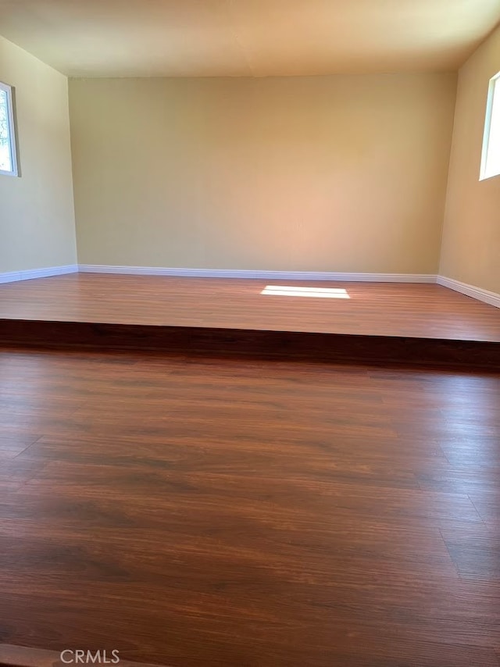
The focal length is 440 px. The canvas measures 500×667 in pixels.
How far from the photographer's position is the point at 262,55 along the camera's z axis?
4.66 m

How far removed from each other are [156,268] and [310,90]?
2.92 metres

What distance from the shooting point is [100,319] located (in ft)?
9.52

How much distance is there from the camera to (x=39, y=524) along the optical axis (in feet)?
3.54

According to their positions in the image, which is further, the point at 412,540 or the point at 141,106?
the point at 141,106

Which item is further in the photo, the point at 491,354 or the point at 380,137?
the point at 380,137

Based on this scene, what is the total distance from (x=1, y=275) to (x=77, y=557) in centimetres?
450

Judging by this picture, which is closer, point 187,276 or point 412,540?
point 412,540

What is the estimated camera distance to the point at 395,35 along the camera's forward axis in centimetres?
411

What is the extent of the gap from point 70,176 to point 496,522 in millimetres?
6117

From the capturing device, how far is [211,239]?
5.75 meters

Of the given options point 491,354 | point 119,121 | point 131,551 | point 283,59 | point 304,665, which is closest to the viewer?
point 304,665

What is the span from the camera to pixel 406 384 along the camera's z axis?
222 centimetres

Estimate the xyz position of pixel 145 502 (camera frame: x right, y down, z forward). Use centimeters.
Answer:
(-28, 45, 118)

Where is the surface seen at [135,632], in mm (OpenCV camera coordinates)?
(-204, 533, 784)

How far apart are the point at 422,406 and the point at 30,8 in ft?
14.7

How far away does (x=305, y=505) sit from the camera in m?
1.18

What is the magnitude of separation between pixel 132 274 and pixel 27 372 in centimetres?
376

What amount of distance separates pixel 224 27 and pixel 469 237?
123 inches

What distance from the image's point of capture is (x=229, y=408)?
1868mm

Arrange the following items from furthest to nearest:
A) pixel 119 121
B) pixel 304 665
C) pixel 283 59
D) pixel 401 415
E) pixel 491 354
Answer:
pixel 119 121 > pixel 283 59 > pixel 491 354 > pixel 401 415 > pixel 304 665

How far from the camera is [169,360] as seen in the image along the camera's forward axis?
101 inches

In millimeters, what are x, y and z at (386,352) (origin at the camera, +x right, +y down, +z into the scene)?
(819, 115, 2641)
